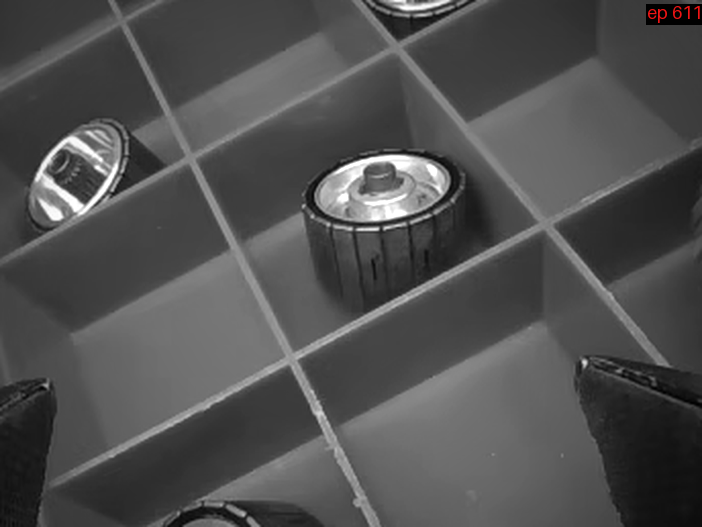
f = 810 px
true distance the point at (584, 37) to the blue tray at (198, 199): 0.100m
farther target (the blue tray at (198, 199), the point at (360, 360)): the blue tray at (198, 199)
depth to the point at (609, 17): 0.194m
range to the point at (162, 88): 0.216m
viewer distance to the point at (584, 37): 0.201m
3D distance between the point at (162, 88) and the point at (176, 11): 0.022m
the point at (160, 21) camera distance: 0.204m
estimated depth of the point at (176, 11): 0.204m
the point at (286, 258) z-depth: 0.194m
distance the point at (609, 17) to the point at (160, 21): 0.108m
